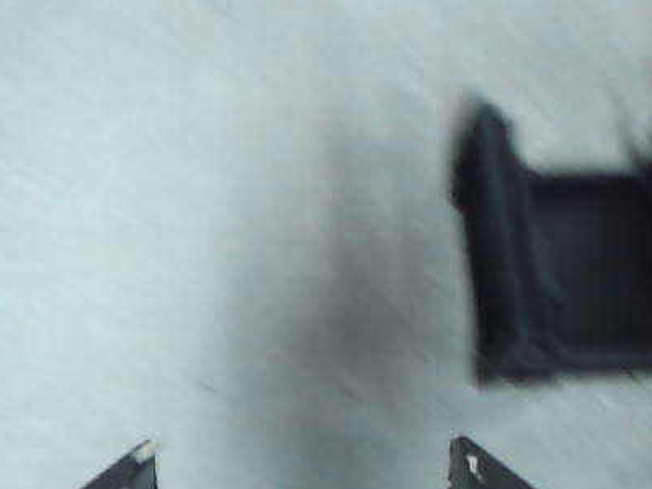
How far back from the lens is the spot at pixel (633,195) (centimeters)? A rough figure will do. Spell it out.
Forty-two centimetres
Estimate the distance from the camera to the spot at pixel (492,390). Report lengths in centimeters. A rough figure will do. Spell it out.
Thirty-eight centimetres
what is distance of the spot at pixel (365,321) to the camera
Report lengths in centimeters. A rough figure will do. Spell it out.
Thirty-nine centimetres
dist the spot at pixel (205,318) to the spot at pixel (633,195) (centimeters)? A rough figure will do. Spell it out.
Twenty-four centimetres
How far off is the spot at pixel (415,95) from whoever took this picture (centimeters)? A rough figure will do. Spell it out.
Forty-six centimetres
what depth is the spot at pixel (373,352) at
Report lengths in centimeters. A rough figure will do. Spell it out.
Thirty-eight centimetres
